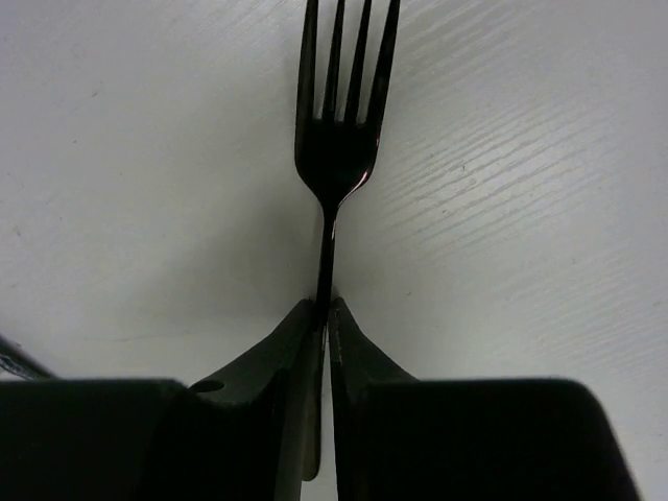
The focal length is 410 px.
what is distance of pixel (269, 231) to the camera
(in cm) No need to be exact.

about 14 centimetres

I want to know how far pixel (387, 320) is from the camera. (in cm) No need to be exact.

about 16 centimetres

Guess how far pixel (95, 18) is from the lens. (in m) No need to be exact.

about 0.10 metres

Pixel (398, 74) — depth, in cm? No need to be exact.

about 11 centimetres

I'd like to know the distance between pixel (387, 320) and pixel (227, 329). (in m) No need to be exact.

about 0.06 metres

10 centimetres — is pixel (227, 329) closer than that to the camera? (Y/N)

N

